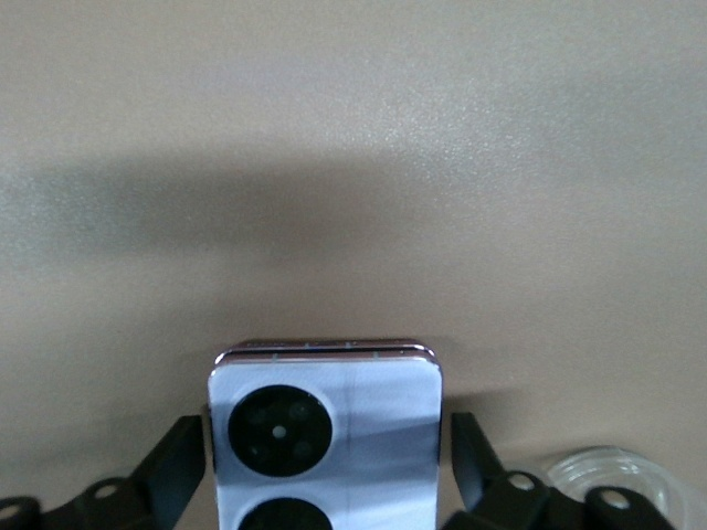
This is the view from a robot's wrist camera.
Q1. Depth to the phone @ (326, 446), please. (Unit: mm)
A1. 137 mm.

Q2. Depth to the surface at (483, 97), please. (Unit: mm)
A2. 130 mm.

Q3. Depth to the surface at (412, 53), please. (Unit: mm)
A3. 127 mm.

